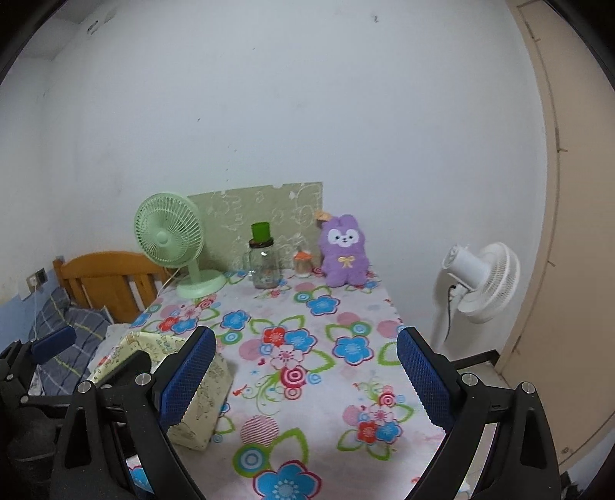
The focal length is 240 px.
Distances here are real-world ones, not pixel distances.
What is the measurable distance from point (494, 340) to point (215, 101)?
67.80 inches

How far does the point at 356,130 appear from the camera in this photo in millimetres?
634

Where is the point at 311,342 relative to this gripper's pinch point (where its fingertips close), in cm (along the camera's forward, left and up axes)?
(33.3, -1.1, -12.4)

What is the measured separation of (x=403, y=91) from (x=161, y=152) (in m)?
0.84

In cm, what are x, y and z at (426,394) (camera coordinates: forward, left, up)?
(7.6, -4.9, -5.3)

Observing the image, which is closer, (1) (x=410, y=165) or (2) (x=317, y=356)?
(2) (x=317, y=356)

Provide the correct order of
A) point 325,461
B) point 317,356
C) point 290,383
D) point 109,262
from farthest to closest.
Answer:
point 109,262 > point 317,356 > point 290,383 > point 325,461

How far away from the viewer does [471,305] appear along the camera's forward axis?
2.034 feet

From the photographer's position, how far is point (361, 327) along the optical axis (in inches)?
19.39

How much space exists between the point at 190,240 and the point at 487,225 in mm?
1047

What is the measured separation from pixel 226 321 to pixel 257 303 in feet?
0.33

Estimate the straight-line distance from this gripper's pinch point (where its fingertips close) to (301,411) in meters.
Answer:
0.26

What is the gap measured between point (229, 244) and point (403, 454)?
75.9cm

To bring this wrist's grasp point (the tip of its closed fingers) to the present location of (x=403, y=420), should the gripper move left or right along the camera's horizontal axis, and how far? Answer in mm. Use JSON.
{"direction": "right", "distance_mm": 144}

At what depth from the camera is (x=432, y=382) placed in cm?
7.3

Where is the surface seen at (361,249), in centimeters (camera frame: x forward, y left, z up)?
(67.5, -16.3, 4.2)

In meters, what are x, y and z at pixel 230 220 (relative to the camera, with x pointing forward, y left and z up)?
(0.752, 0.251, 0.143)

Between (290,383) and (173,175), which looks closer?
(290,383)

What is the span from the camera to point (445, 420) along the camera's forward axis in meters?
0.06

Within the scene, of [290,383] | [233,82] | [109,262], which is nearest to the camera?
[290,383]

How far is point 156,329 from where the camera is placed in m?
0.51

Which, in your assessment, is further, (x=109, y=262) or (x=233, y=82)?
(x=109, y=262)

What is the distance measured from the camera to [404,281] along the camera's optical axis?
2.708ft

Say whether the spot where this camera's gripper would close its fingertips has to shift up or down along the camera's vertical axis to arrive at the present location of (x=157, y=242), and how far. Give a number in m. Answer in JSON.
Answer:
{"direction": "up", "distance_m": 0.090}

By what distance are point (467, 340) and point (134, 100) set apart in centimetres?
183.9

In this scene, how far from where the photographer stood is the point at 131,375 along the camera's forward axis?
0.312ft

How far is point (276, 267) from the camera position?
2.230ft
